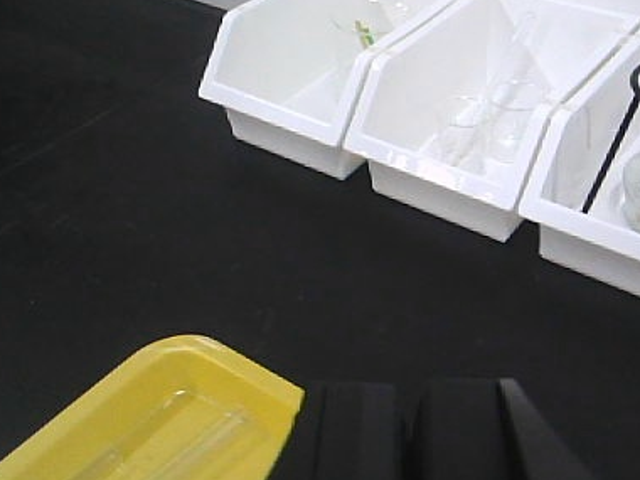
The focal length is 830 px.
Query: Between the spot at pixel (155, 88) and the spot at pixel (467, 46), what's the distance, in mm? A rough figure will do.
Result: about 337 mm
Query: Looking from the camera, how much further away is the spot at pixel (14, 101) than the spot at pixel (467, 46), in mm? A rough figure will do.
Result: about 129 mm
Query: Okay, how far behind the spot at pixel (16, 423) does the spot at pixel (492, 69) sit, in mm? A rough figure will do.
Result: about 234 mm
